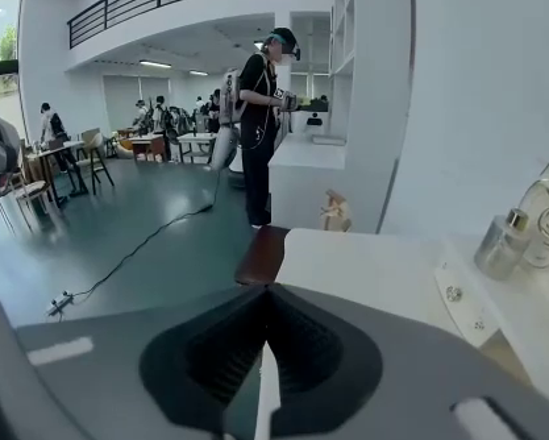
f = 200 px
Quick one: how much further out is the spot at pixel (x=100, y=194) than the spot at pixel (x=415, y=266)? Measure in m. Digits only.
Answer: 2.03
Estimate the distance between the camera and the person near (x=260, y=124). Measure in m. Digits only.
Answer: 1.32
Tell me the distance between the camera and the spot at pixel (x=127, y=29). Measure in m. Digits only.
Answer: 2.39
